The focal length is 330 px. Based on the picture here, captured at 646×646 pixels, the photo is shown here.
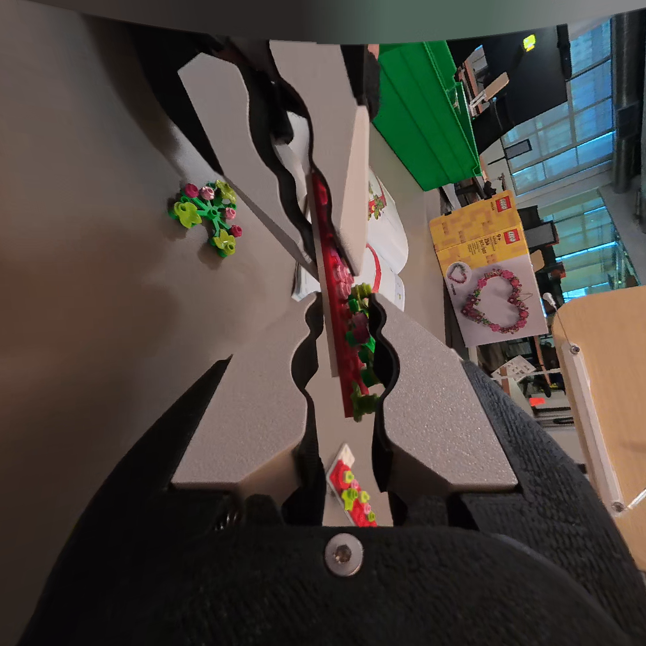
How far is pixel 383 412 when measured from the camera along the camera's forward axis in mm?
78

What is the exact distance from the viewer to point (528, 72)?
15.421 ft

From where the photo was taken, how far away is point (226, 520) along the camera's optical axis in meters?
0.062

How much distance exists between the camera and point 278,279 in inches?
9.45

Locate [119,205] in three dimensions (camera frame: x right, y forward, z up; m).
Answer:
(-0.095, 0.164, 0.056)

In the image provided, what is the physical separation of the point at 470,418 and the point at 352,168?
10.0 centimetres

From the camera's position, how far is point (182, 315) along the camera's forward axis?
176mm

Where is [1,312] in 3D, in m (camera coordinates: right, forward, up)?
(-0.110, 0.124, 0.004)

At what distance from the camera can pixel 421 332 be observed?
4.14 inches

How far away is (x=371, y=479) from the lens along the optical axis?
0.275 m

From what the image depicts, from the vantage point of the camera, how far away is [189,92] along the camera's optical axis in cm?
13.7

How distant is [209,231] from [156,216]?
1.21 inches

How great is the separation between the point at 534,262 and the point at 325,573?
5.168 meters

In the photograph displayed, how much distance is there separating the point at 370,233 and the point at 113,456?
0.301 meters

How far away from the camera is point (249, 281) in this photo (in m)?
0.217

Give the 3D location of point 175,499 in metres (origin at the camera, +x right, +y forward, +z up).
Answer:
(-0.027, 0.064, -0.033)

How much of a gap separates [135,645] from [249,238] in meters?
0.208
